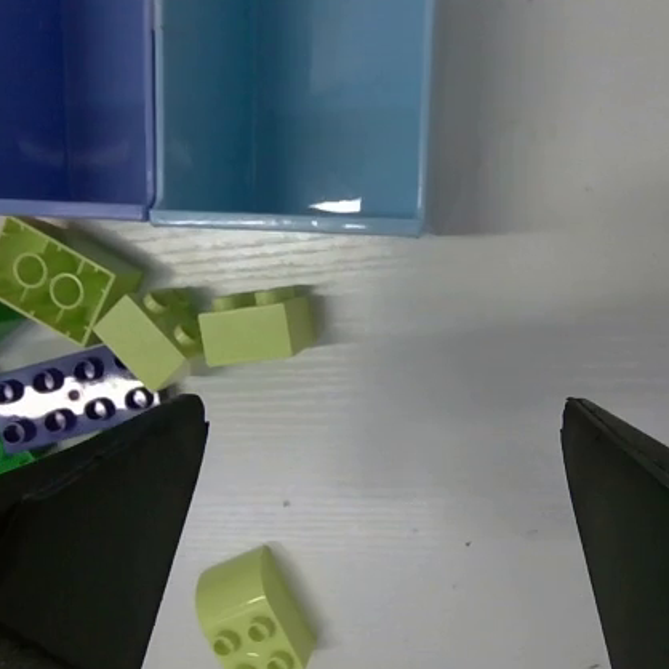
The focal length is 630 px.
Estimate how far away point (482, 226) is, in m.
0.233
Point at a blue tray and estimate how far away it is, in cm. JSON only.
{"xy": [292, 56], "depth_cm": 22.9}
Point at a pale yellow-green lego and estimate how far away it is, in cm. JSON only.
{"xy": [253, 624], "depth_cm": 24.2}
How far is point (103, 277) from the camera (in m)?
0.236
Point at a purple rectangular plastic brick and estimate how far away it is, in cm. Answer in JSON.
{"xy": [47, 402], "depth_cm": 24.1}
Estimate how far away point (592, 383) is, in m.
0.237
